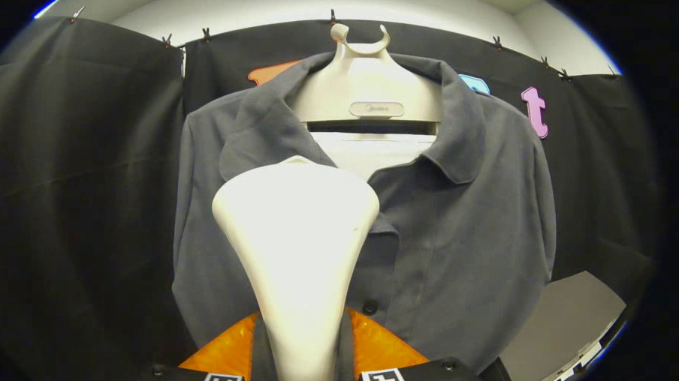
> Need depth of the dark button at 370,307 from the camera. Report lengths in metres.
0.201 m.
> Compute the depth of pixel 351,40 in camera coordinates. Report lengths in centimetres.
75.5 cm.
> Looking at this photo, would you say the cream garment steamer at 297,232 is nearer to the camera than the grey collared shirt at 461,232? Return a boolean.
True
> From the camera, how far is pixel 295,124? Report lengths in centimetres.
19.8 cm.
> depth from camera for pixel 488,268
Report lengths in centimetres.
21.5 cm.
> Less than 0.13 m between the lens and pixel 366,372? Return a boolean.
True
